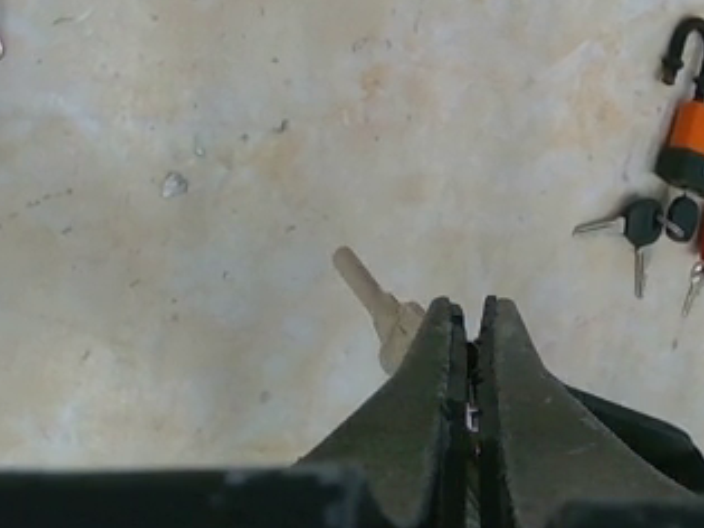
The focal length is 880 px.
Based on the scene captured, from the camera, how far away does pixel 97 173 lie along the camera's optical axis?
0.28 m

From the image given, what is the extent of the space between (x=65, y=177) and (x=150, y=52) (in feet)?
0.15

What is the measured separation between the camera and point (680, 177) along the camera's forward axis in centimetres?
42.4

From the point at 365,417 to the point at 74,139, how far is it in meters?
0.20

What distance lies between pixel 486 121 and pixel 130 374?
171 millimetres

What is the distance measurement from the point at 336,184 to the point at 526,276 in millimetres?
117

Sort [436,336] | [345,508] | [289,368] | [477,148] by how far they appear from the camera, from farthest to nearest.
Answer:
[477,148]
[289,368]
[436,336]
[345,508]

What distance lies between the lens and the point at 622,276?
0.44m

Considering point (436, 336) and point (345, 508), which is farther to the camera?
point (436, 336)

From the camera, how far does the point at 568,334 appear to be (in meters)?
0.43

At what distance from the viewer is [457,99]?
352mm

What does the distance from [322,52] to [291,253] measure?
0.243 feet

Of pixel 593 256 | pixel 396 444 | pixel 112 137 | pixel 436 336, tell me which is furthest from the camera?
pixel 593 256

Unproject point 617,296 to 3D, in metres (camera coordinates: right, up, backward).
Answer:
(0.139, -0.017, -0.445)

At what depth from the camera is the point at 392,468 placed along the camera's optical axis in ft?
0.26

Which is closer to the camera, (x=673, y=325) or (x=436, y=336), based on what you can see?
(x=436, y=336)

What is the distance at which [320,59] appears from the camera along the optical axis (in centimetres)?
31.3

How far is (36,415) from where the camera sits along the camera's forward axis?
11.48 inches

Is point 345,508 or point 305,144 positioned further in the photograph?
point 305,144

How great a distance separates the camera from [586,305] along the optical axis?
0.43m

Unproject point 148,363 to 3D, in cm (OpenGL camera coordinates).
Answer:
(-6.7, -3.3, -30.8)

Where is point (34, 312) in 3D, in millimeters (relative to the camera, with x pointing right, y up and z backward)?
(-96, -14, -283)

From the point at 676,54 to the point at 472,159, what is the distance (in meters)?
0.14
